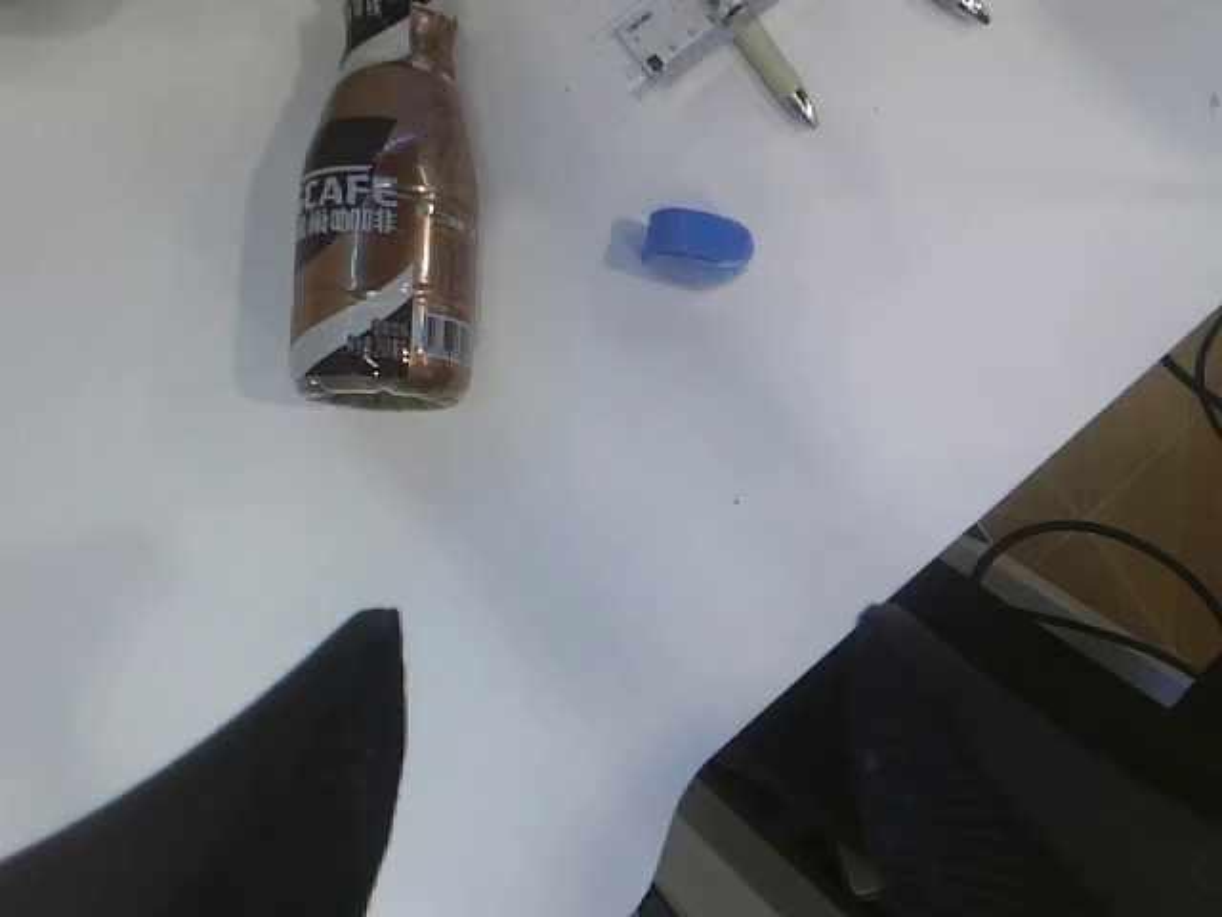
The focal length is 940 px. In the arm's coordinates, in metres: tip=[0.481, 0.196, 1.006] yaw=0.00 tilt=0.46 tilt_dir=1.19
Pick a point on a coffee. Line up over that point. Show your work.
Coffee: pixel (382, 232)
Where the gripper would land: (505, 548)
Offset right in the picture ≈ -0.043 m
Offset up in the picture ≈ 0.102 m
Picture right, in the arm's axes = (cos(yaw), sin(yaw)) = (cos(0.00), sin(0.00)) = (1.000, 0.000)
Picture up, in the arm's axes = (-sin(yaw), cos(yaw)) = (0.000, 1.000)
Move = offset right × picture right + offset up × picture up = -0.043 × (1.000, 0.000) + 0.102 × (0.000, 1.000) = (-0.043, 0.102) m
Goal = tip + move = (0.481, 0.196) + (-0.043, 0.102) = (0.438, 0.298) m
Distance to move = √((-0.043)² + 0.102²) = 0.111 m
Lined up already (within 0.02 m)? 0.111 ≥ 0.02, so no
